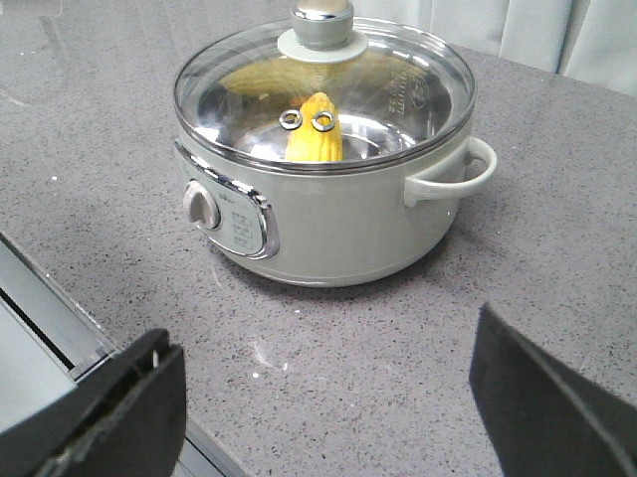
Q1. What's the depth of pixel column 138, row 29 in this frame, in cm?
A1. 83.3 cm

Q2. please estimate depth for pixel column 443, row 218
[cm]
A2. 38.9 cm

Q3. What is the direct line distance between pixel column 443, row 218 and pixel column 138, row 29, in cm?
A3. 68.0 cm

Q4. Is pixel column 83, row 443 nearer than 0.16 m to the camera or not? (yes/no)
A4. yes

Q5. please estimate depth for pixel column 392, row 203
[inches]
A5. 13.3 in

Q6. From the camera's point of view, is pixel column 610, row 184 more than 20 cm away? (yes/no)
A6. yes

